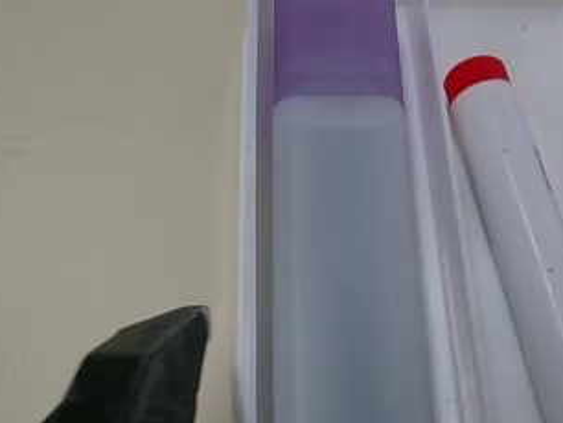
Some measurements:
> How far is point (298, 412) away from the slim red-capped white marker seen at (541, 269) in m? A rough figure will do. Use a full sentence.
Going straight from point (298, 412) to the slim red-capped white marker seen at (541, 269) covers 0.05 m.
> Tell me the distance from the camera to point (407, 50). Report lengths in m. A rough figure will do. Use a full sentence.
From the viewpoint of this photo, point (407, 50) is 0.16 m away.
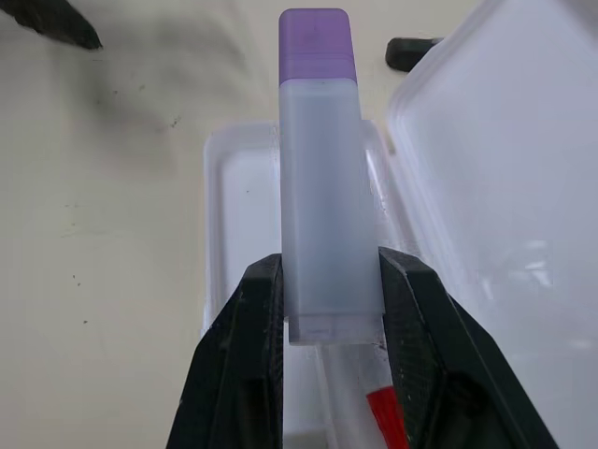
> How far is point (235, 250) away from the purple-capped marker seen at (322, 179) in m? A rough figure will do. Use a full sentence.
Going straight from point (235, 250) to the purple-capped marker seen at (322, 179) covers 0.09 m.
> Tell me the distance from the camera to point (216, 36). Report lengths in m. A rough figure will do. Use a full sentence.
From the viewpoint of this photo, point (216, 36) is 0.26 m away.
